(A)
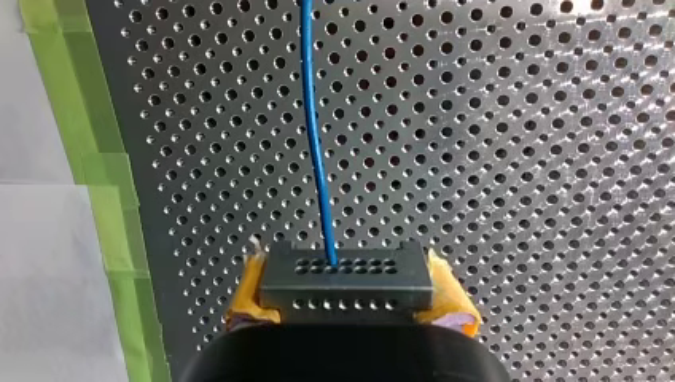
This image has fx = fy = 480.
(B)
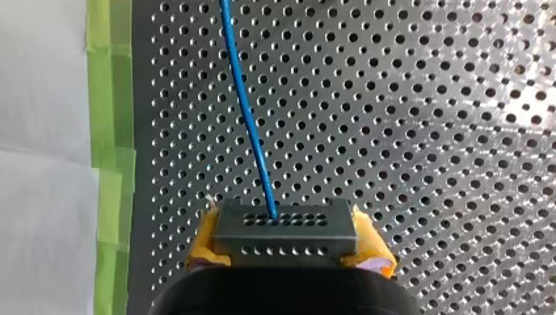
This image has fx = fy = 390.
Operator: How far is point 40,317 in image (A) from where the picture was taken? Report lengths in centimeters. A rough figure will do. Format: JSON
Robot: {"answer_cm": 46}
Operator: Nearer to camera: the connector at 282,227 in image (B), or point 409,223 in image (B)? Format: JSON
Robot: {"answer": "connector at 282,227 in image (B)"}
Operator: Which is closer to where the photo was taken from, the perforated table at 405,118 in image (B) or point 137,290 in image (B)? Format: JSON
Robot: {"answer": "perforated table at 405,118 in image (B)"}
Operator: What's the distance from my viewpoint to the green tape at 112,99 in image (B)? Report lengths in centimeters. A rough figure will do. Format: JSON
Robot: {"answer_cm": 41}
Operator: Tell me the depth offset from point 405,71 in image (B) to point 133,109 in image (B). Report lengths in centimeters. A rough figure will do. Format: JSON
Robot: {"answer_cm": 6}
